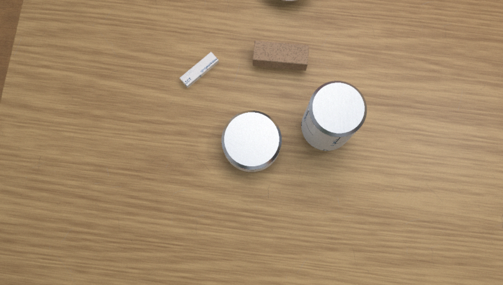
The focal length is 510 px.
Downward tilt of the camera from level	79°
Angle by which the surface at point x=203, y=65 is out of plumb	90°
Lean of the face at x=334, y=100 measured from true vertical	90°
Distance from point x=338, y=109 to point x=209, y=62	222mm
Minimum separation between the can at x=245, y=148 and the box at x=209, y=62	84mm
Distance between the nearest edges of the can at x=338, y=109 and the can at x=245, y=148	33mm
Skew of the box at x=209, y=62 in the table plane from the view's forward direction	48°
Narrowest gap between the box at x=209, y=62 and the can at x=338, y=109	151mm
